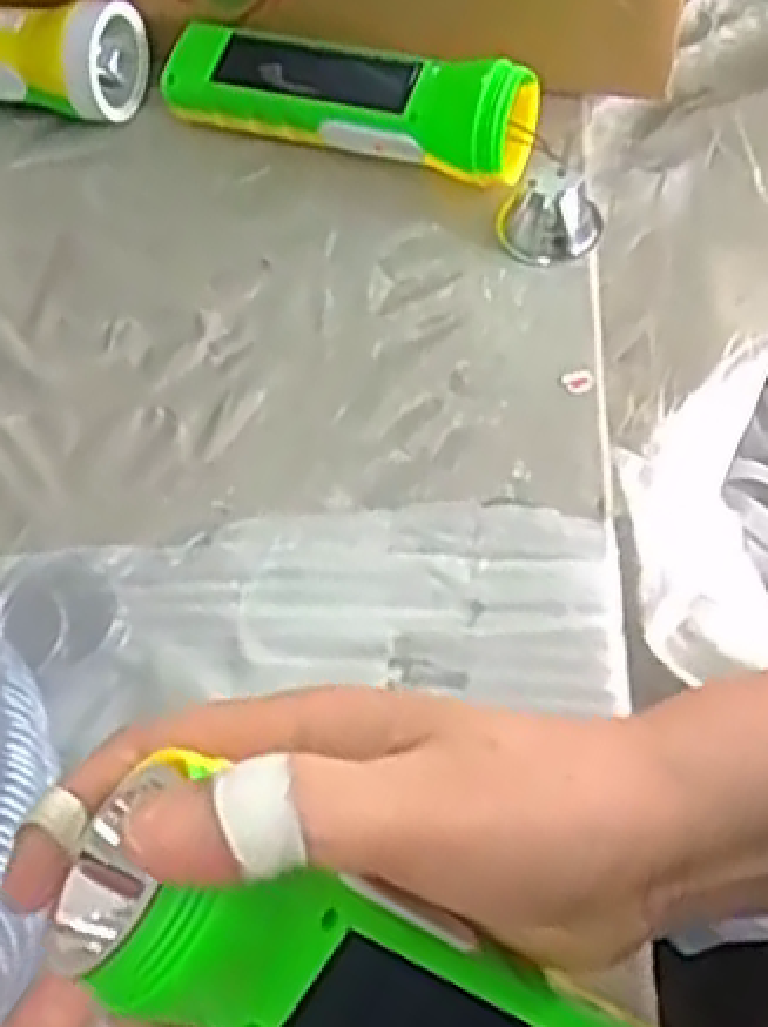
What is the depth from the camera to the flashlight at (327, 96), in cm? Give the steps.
Edge pixels: (159, 82), (537, 128)
True span parallel to the image plane ~ 16.1 cm
Span in the image = sqrt((537 - 159)**2 + (128 - 82)**2) = 381 px
Focal length ~ 1340 px
Depth = focal length * true span / span in the image = 1340 * 16.1 / 381 = 56.6 cm
